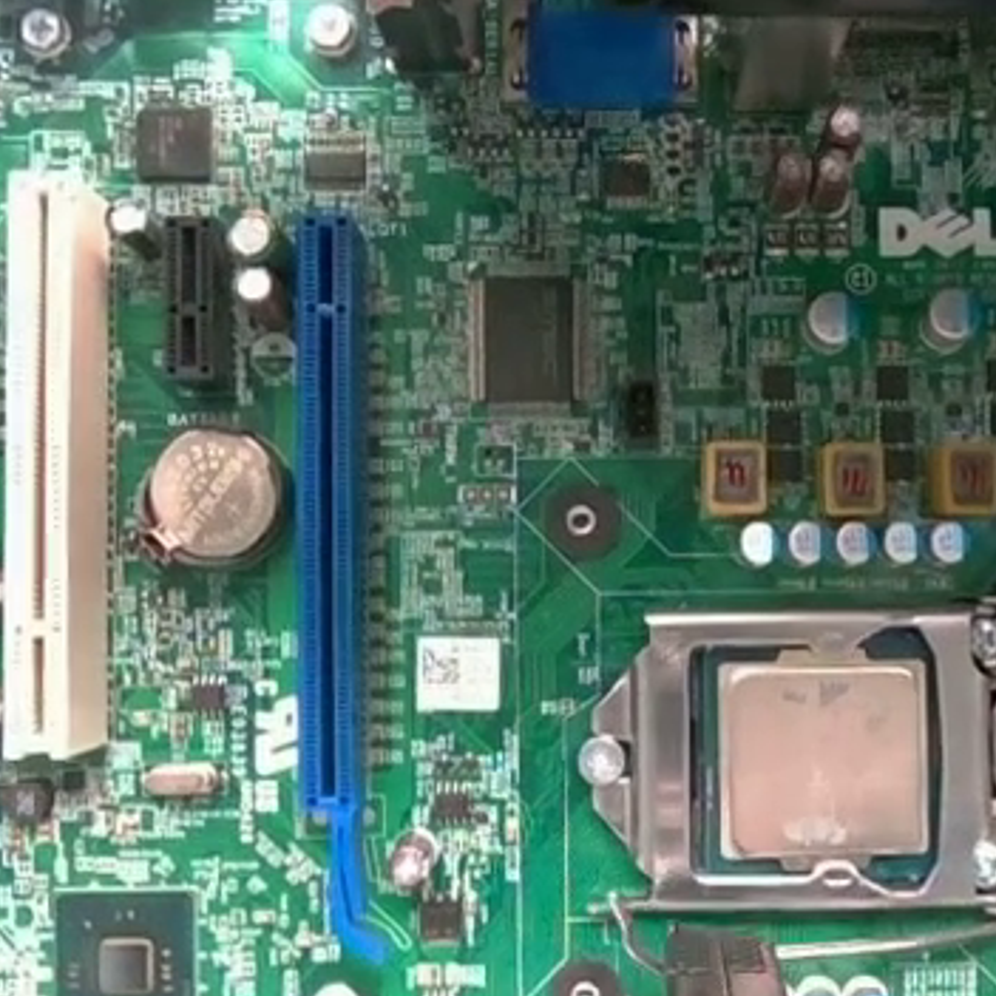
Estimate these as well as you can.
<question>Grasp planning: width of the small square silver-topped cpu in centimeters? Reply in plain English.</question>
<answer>The small square silver-topped cpu is roughly 3.2 cm across.</answer>
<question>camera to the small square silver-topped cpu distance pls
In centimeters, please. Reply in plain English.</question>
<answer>From where the picture was taken, the small square silver-topped cpu is about 17.1 cm away.</answer>
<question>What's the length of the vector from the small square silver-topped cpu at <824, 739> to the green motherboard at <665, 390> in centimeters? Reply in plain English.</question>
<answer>The 3D distance between the small square silver-topped cpu at <824, 739> and the green motherboard at <665, 390> comes to 6.0 cm.</answer>
